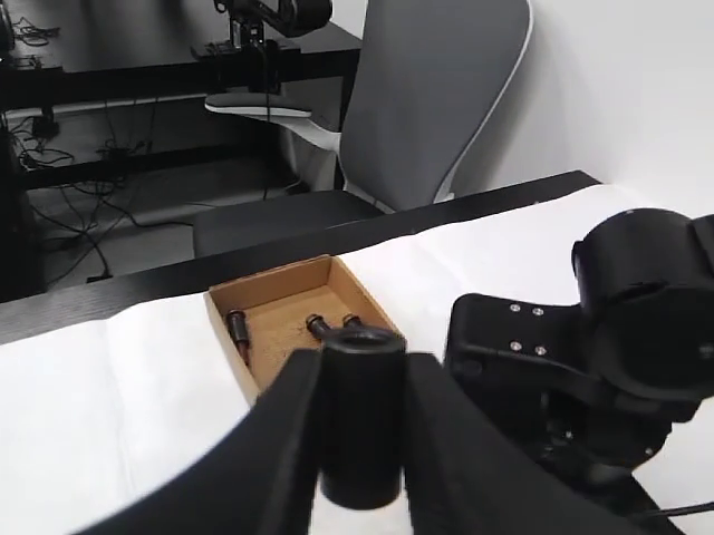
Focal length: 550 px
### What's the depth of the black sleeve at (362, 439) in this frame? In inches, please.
I'd say 4.2 inches.

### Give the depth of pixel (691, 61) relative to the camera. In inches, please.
30.4 inches from the camera.

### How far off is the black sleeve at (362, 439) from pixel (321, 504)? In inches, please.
roughly 14.8 inches

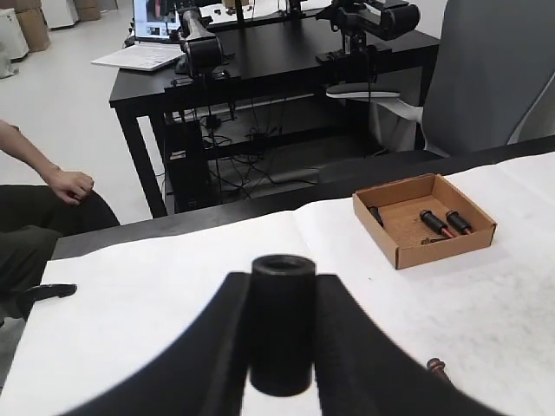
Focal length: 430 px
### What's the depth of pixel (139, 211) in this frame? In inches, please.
I'd say 84.3 inches.

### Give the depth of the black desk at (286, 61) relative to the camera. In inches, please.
61.0 inches from the camera.

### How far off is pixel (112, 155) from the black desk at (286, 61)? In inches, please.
roughly 62.3 inches

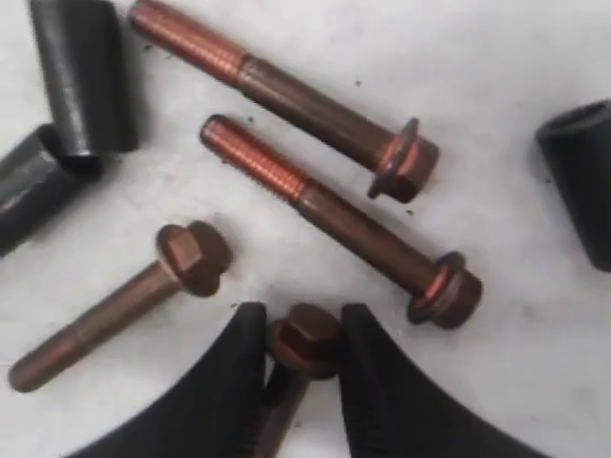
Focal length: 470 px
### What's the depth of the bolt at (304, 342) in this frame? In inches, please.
I'd say 4.1 inches.

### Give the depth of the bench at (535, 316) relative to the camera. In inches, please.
4.7 inches from the camera.

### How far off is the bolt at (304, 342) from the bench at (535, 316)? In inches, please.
roughly 2.4 inches

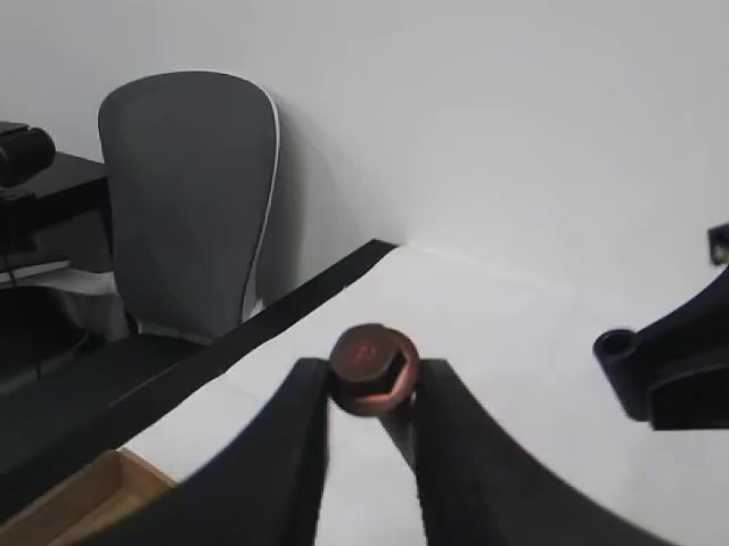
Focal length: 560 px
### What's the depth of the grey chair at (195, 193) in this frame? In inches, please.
I'd say 39.9 inches.

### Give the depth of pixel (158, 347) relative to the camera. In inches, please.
48.3 inches from the camera.

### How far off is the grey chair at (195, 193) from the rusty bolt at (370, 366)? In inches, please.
roughly 37.9 inches

